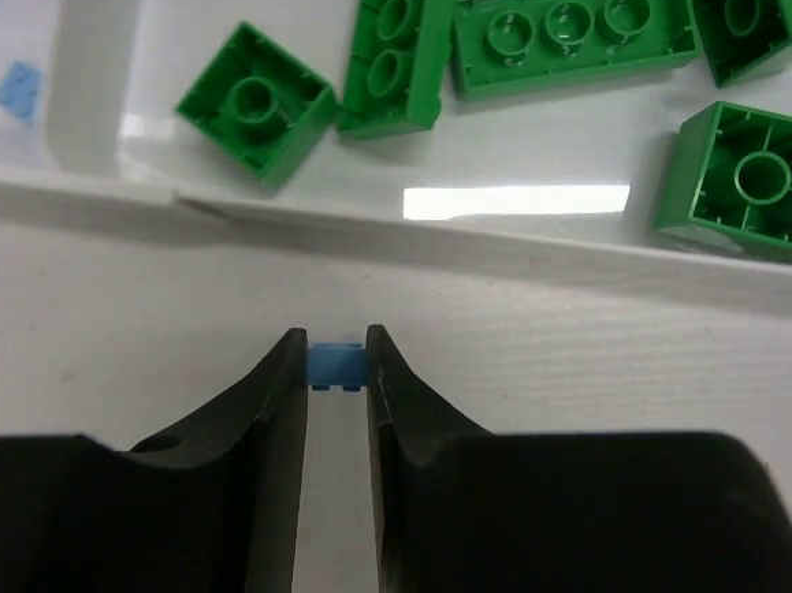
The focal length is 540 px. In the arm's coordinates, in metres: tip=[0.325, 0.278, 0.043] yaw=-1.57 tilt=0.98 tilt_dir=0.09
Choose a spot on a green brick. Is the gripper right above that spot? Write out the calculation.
Green brick: at (605, 18)
Going straight down, the gripper lands at: (337, 338)
Gap right in the picture ≈ 0.075 m
Gap up in the picture ≈ 0.086 m
Picture right, in the arm's axes = (cos(yaw), sin(yaw)) = (cos(-1.57), sin(-1.57)) = (0.001, -1.000)
Picture up, in the arm's axes = (-sin(yaw), cos(yaw)) = (1.000, 0.001)
Move = gap right * picture right + gap up * picture up = 0.075 * (0.001, -1.000) + 0.086 * (1.000, 0.001) = (0.086, -0.075) m
Goal = tip + move = (0.325, 0.278) + (0.086, -0.075) = (0.411, 0.203) m
Length of the move = sqrt(0.086^2 + (-0.075)^2) = 0.114 m
Lined up (within 0.02 m)? 0.114 >= 0.02, so no
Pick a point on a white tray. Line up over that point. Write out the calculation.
White tray: at (565, 163)
Going straight down, the gripper lands at: (337, 338)
Gap right in the picture ≈ 0.066 m
Gap up in the picture ≈ 0.051 m
Picture right, in the arm's axes = (cos(yaw), sin(yaw)) = (cos(-1.57), sin(-1.57)) = (0.001, -1.000)
Picture up, in the arm's axes = (-sin(yaw), cos(yaw)) = (1.000, 0.001)
Move = gap right * picture right + gap up * picture up = 0.066 * (0.001, -1.000) + 0.051 * (1.000, 0.001) = (0.051, -0.066) m
Goal = tip + move = (0.325, 0.278) + (0.051, -0.066) = (0.376, 0.212) m
Length of the move = sqrt(0.051^2 + (-0.066)^2) = 0.083 m
Lined up to begin with (within 0.02 m)? 0.083 >= 0.02, so no
